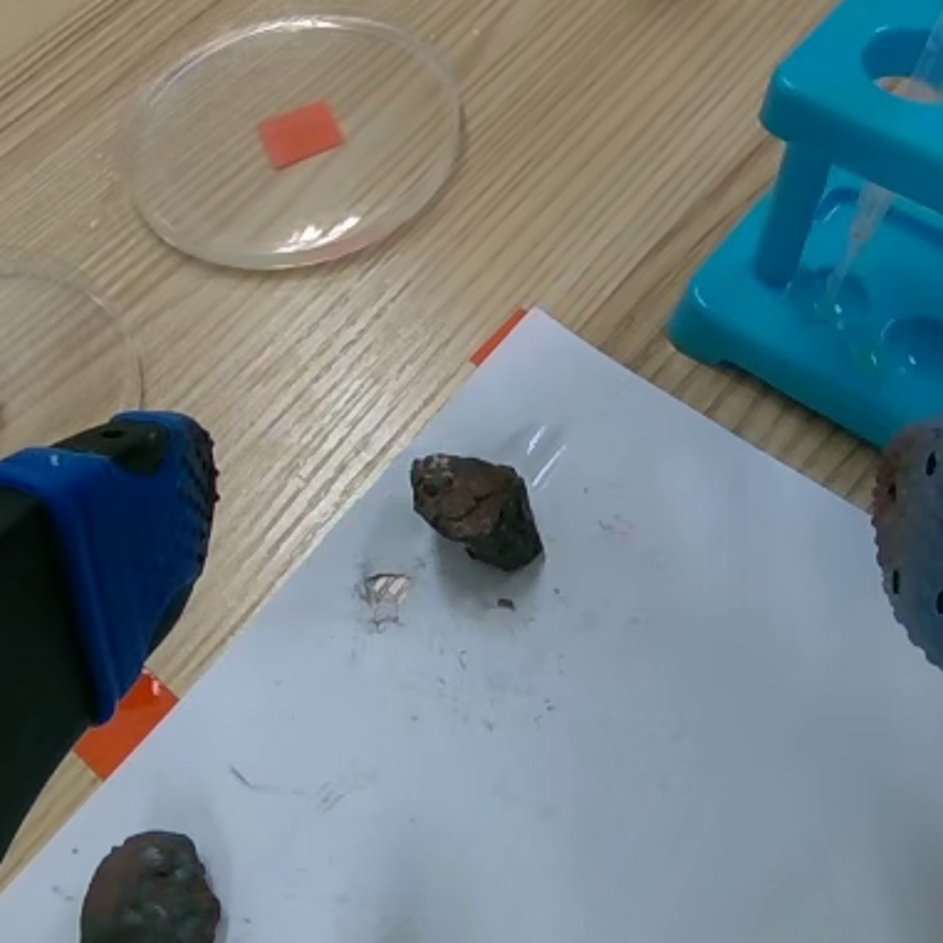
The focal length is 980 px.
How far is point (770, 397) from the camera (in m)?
0.213
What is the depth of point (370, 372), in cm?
22.5
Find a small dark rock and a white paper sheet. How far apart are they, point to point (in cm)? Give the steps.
Small dark rock: pixel (476, 508), depth: about 18.4 cm
White paper sheet: pixel (723, 813), depth: about 17.2 cm
Offset in the image plane: about 6.9 cm
Depth offset = 18.4 - 17.2 = 1.2 cm
Distance = sqrt(offset in the image plane^2 + depth offset^2) = sqrt(6.9^2 + 1.2^2) = 7.0 cm
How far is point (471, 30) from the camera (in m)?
0.282
